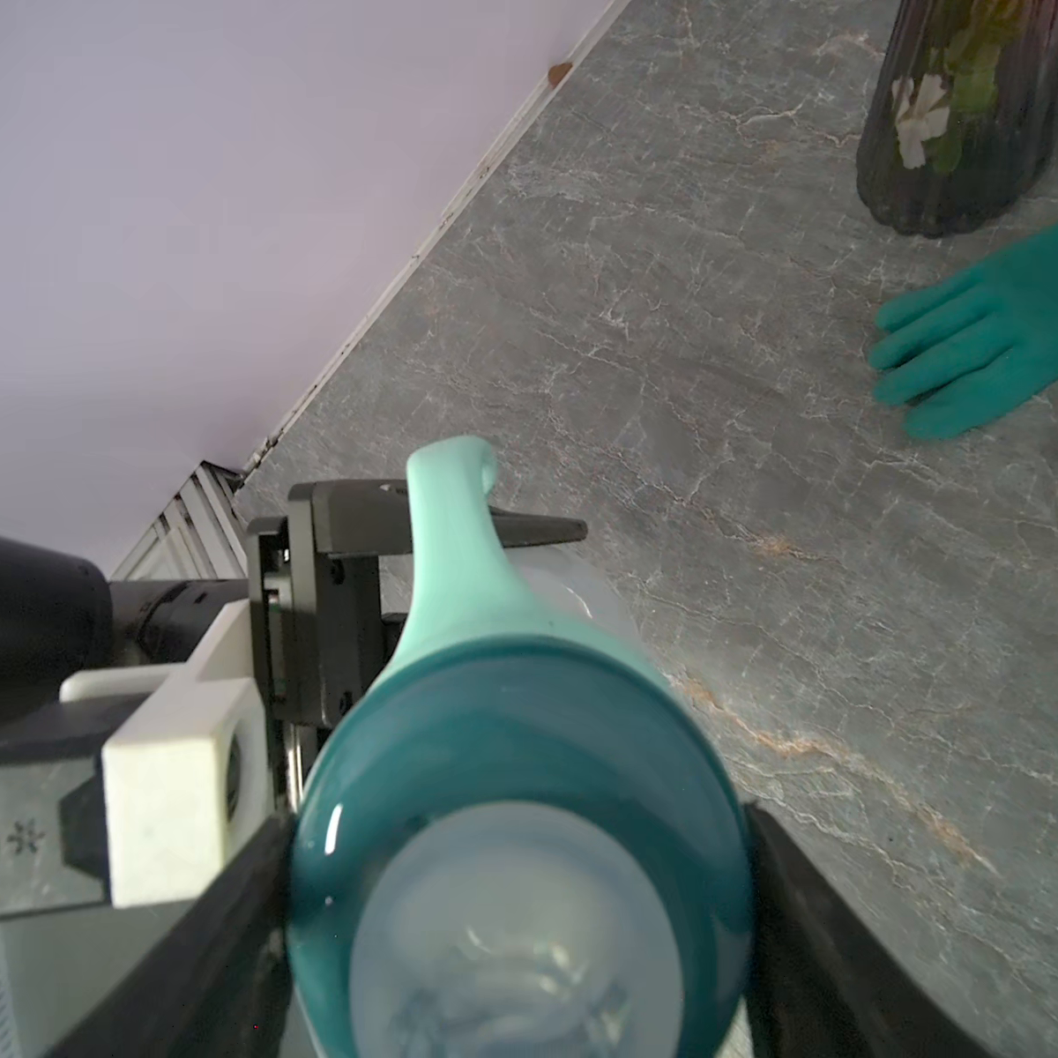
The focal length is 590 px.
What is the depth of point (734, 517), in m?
0.394
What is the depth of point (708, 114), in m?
0.474
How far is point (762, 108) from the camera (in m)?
0.454
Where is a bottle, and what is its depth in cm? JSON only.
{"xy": [955, 148], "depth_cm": 32.6}
